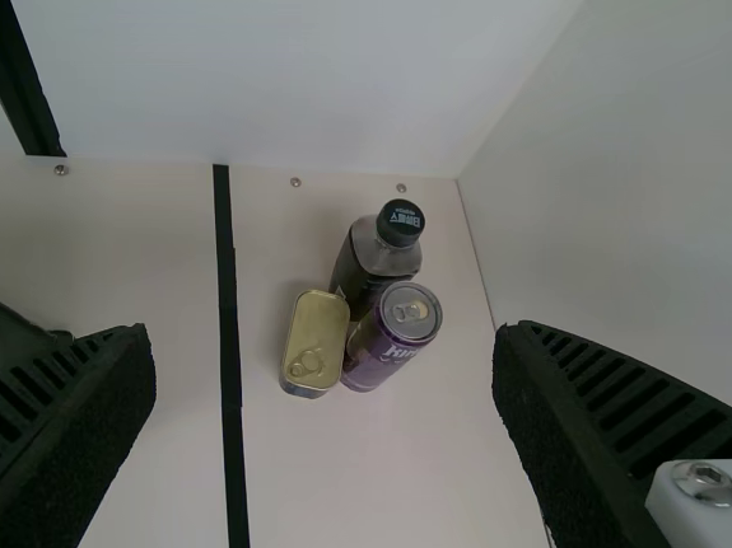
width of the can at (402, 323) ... 5.1 centimeters.
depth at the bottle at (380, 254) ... 44.7 centimeters.
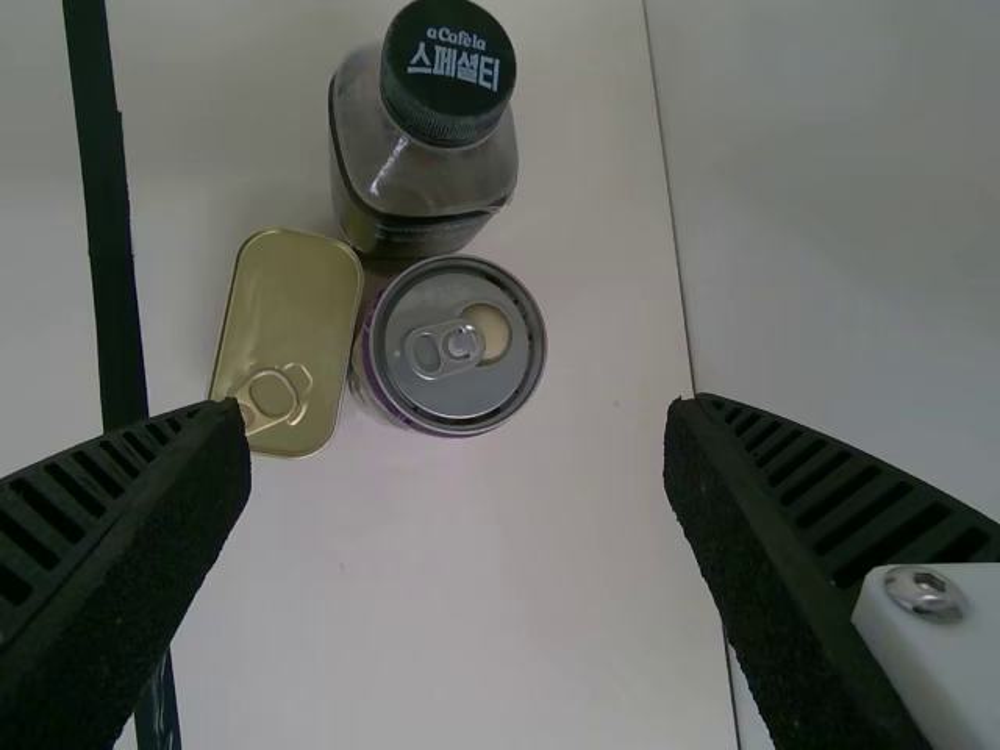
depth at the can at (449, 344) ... 18.5 centimeters.
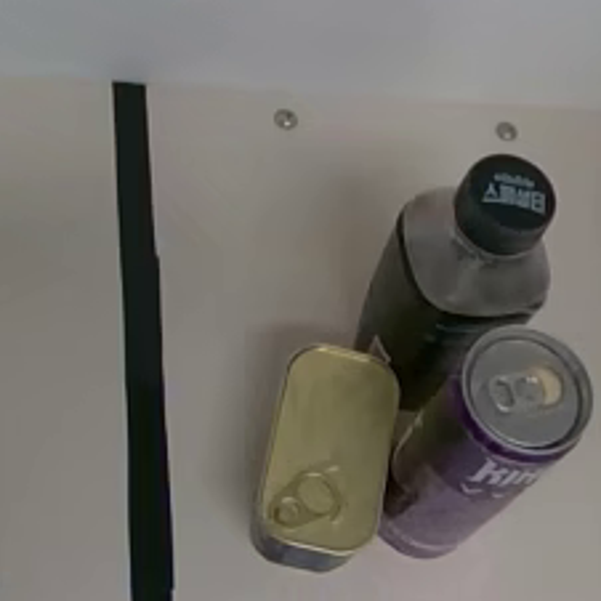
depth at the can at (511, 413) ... 40.0 centimeters.
